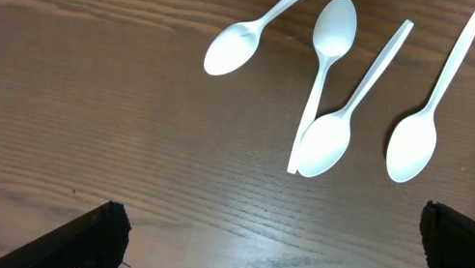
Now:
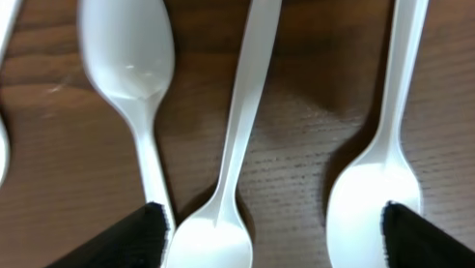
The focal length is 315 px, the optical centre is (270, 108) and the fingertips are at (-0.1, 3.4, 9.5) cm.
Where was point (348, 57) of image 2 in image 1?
[421, 73]
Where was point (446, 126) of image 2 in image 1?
[453, 118]
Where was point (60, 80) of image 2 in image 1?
[293, 35]
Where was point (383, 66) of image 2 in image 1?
[436, 81]
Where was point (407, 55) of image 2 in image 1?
[447, 80]
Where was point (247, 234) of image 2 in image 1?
[350, 133]
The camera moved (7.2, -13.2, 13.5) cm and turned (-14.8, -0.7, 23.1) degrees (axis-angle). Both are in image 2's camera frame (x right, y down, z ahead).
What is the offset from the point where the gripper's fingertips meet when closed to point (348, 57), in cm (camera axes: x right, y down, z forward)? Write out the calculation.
Same point in image 1: (421, 73)
Lens distortion: small
Corrected for the turn = (421, 73) rotated by (14.8, 0.7, -23.1) degrees = (394, -77)
Parallax in y = -77 - 57 = -134 px
Pixels from centre = -77 - 108 = -185 px
Depth = (focal length * move down - pixels from centre * move ahead) / parallax = (315 * (-13.2) - (-185) * 13.5) / (-134) = (-4158 - (-2497.5)) / (-134) = -1660.5 / (-134) = 12.4 cm
Right of the camera = (x - centre x) * depth / focal length = (348 - 270) * 12.4 / 315 = 3.1 cm
Down from the camera = (y - centre y) * depth / focal length = (57 - 108) * 12.4 / 315 = -2.0 cm
Offset = (right, down, depth) - fingertips = (3.1, -2.0, 12.4) - (-0.1, 3.4, 9.5) = (3.2, -5.4, 2.9) cm
Between the fingers? no
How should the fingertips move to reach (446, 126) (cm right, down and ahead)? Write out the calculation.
Same point in image 1: (453, 118)
Lens distortion: small
Corrected for the turn = (453, 118) rotated by (14.8, 0.7, -23.1) degrees = (440, -42)
Parallax in y = -42 - 126 = -168 px
Pixels from centre = -42 - 108 = -150 px
Depth = (focal length * move down - pixels from centre * move ahead) / parallax = (315 * (-13.2) - (-150) * 13.5) / (-168) = (-4158 - (-2025)) / (-168) = -2133 / (-168) = 12.7 cm
Right of the camera = (x - centre x) * depth / focal length = (446 - 270) * 12.7 / 315 = 7.1 cm
Down from the camera = (y - centre y) * depth / focal length = (126 - 108) * 12.7 / 315 = 0.7 cm
Offset = (right, down, depth) - fingertips = (7.1, 0.7, 12.7) - (-0.1, 3.4, 9.5) = (7.2, -2.7, 3.2) cm
Between the fingers? no
